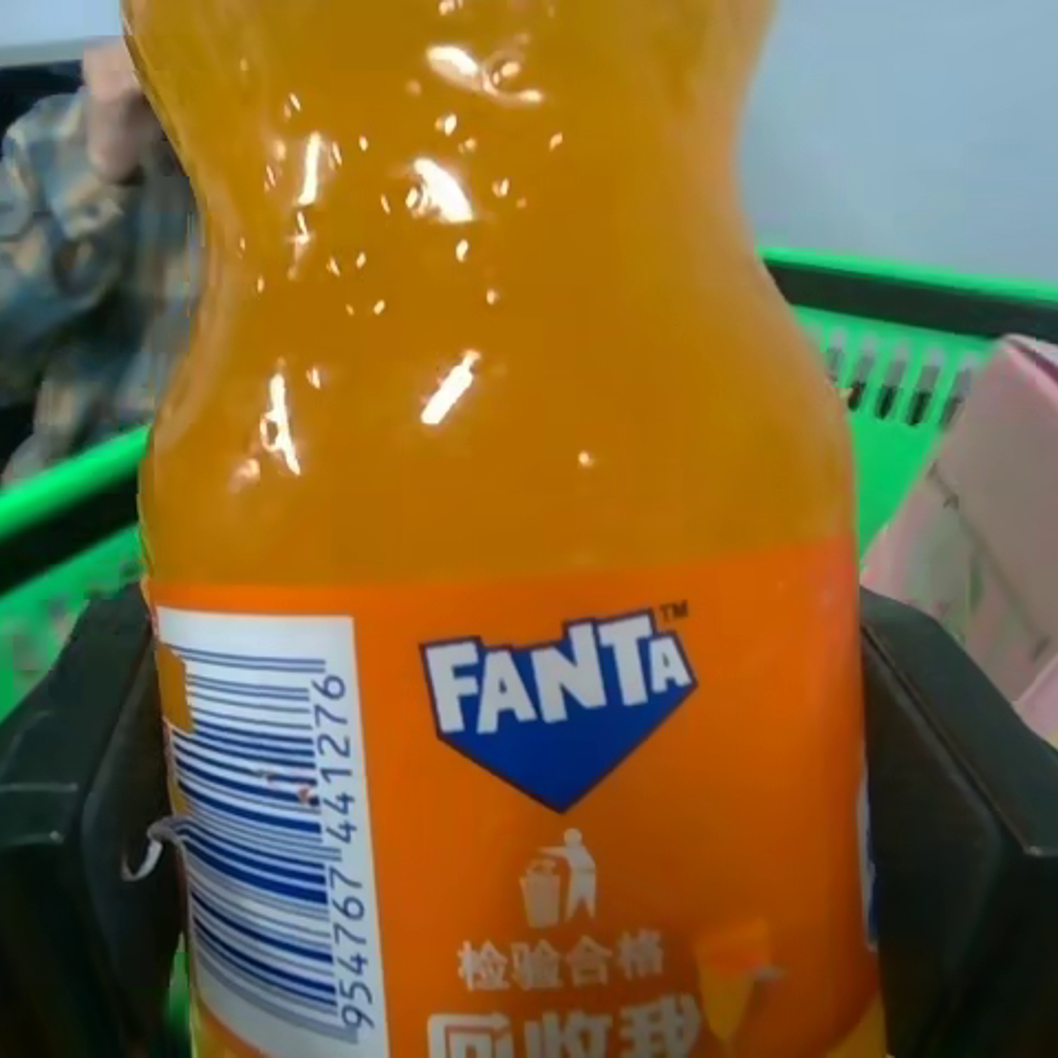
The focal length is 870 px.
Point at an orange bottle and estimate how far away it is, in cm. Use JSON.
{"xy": [501, 441], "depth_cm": 6.0}
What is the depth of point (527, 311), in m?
0.063
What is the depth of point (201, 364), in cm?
7.1
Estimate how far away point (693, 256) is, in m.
0.066
